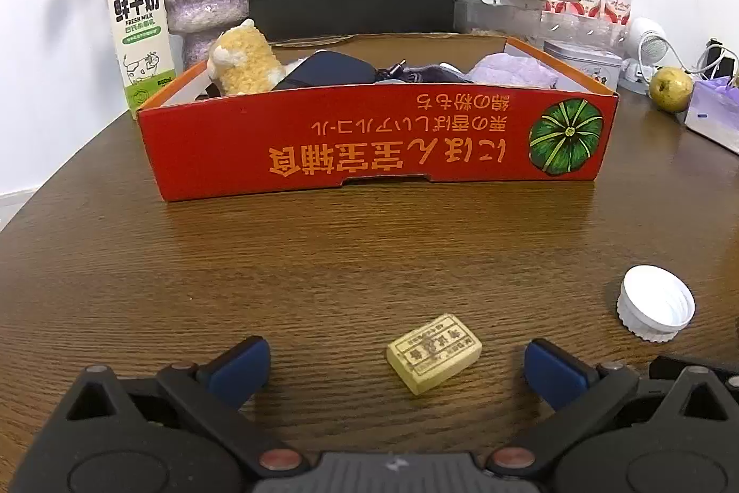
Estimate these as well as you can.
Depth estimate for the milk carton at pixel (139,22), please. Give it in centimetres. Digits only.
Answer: 34.7
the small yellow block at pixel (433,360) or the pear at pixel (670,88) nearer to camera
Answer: small yellow block
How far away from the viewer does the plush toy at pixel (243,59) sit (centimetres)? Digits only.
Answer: 29.5
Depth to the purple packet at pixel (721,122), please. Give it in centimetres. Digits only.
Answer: 37.1
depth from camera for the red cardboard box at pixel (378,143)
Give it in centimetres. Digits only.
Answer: 24.1
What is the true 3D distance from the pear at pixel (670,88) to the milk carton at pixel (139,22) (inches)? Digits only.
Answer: 27.5
